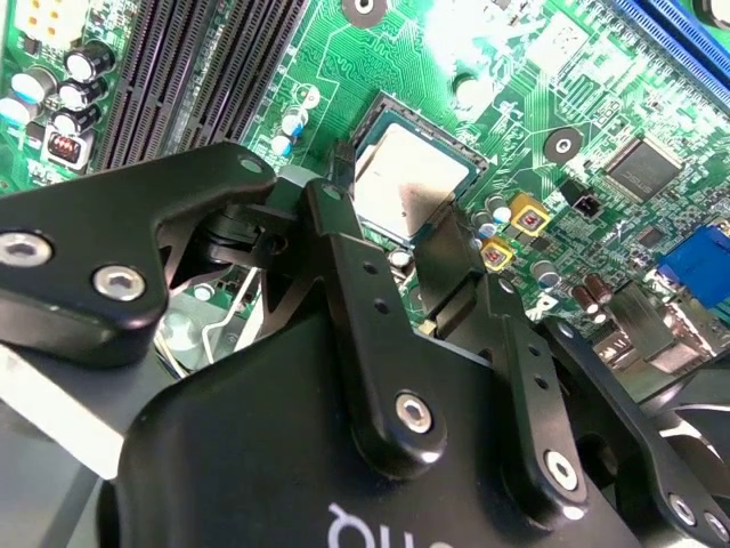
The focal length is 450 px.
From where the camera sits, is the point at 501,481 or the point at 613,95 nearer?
the point at 501,481

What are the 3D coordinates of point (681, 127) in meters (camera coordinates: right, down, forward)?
(0.100, -0.046, 0.140)

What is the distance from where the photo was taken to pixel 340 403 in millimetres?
70

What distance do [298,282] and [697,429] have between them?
132 mm

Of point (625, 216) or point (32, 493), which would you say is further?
point (32, 493)

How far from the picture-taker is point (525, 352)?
96mm

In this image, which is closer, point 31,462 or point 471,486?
point 471,486

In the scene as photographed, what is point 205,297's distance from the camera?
18.1cm

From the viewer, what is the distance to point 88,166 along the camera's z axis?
147 millimetres

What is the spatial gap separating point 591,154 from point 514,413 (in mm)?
103

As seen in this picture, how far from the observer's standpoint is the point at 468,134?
142mm

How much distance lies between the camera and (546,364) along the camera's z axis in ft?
0.32

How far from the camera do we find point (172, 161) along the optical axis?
0.09 meters

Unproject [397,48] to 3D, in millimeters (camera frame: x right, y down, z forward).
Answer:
(10, -63, 126)

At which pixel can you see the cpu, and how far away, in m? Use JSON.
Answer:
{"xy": [411, 171], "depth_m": 0.143}

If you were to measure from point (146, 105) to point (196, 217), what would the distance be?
0.06m

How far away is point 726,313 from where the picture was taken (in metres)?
0.15

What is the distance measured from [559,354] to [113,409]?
0.10 meters
